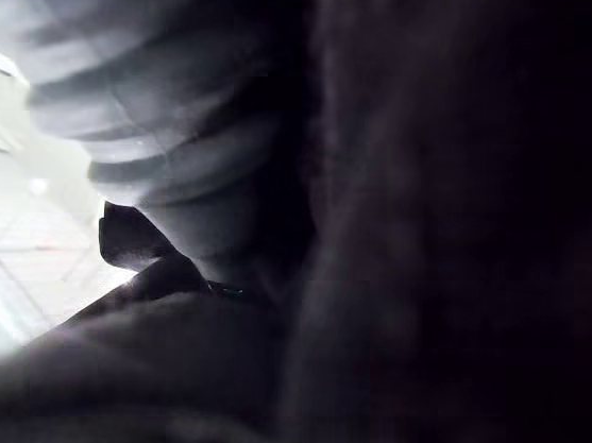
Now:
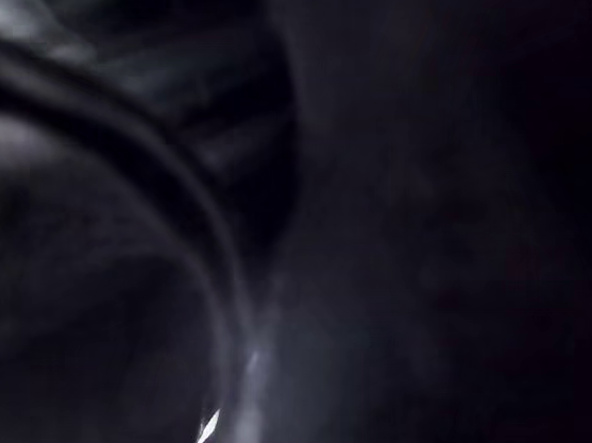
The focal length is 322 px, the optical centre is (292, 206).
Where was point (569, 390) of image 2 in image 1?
on the gripper
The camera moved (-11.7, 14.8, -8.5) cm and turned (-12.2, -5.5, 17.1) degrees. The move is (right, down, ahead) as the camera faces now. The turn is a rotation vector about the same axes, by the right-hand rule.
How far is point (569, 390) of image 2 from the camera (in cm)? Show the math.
Same point in image 1: it moves with the camera, so can't triangulate
Depth by eye ~ 4.2 cm
